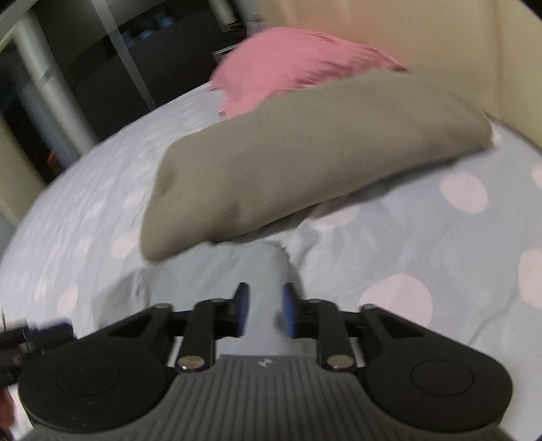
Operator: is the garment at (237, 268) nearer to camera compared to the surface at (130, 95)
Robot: yes
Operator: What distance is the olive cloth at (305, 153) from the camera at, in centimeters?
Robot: 29.2 cm
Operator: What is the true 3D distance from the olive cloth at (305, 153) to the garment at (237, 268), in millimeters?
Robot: 154 mm
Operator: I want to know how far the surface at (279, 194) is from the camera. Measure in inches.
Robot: 11.4 in
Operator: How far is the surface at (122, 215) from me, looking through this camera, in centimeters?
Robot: 49.9 cm
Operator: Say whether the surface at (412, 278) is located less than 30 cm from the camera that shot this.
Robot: yes
